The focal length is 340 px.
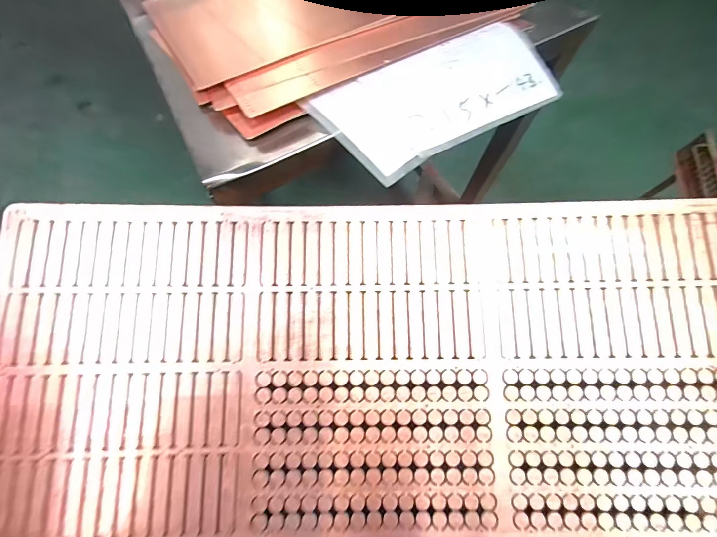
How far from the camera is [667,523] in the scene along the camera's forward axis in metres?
0.235

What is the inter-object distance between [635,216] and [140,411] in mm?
406

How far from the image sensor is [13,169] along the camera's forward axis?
1171mm

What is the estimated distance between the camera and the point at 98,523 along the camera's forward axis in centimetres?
23.4

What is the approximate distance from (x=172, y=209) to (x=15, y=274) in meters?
0.122

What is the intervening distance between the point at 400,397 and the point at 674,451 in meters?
0.196

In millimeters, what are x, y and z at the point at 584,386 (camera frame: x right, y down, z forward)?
(168, 88, 252)

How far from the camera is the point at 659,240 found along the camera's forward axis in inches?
10.44

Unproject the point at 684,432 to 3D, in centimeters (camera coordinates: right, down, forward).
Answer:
(23.3, 11.7, 24.3)

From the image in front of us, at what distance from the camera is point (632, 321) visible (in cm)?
25.8

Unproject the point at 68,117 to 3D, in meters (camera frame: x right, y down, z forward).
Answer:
(-1.058, -0.553, 1.243)

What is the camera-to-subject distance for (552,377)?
0.837 ft

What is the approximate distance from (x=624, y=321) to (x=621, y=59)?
5.664ft

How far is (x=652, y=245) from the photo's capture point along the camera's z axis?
264 millimetres

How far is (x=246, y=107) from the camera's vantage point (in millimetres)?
384

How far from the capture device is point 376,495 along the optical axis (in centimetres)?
24.5

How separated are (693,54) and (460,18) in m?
1.354

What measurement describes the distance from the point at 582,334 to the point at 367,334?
6.46 inches
